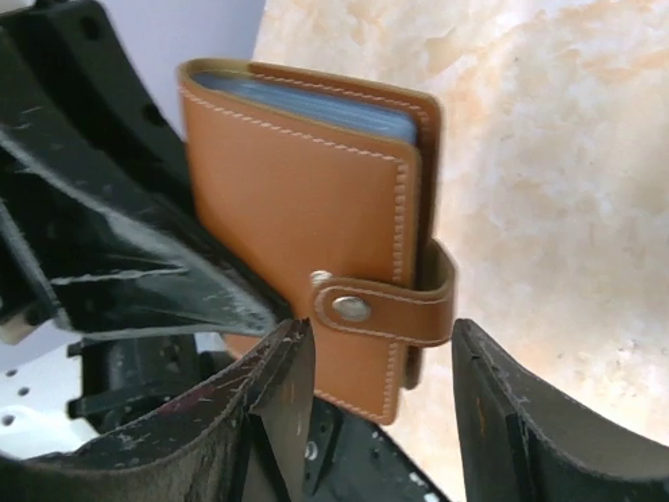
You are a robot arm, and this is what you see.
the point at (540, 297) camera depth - 288 millimetres.
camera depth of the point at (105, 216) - 189 millimetres.
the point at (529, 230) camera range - 299 millimetres.
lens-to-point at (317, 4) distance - 534 millimetres.
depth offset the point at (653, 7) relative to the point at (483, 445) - 155 millimetres.
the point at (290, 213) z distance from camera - 162 millimetres.
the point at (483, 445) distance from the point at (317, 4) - 509 millimetres.
